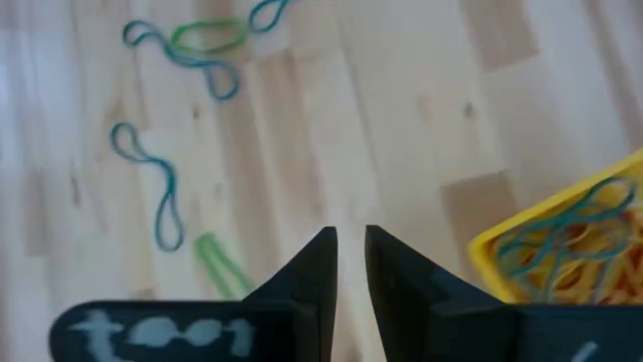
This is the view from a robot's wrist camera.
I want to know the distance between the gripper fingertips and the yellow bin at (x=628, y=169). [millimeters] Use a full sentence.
The yellow bin at (x=628, y=169) is located 211 millimeters from the end effector's fingertips.
